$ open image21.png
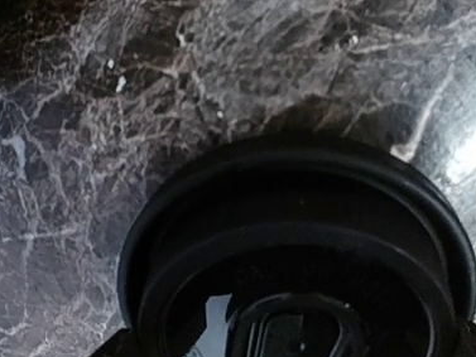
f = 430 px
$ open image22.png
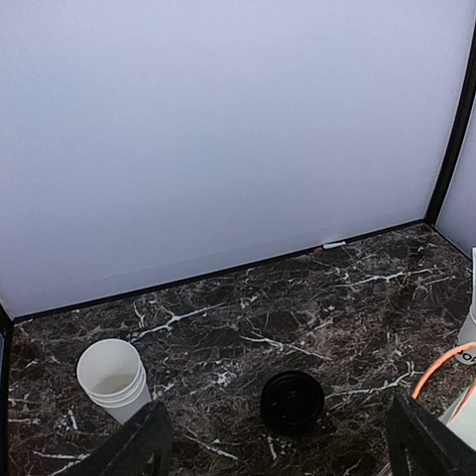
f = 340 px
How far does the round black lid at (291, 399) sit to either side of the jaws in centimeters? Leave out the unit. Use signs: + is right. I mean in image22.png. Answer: 2.5
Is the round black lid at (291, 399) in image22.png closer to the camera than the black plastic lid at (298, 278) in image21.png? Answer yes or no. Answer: no
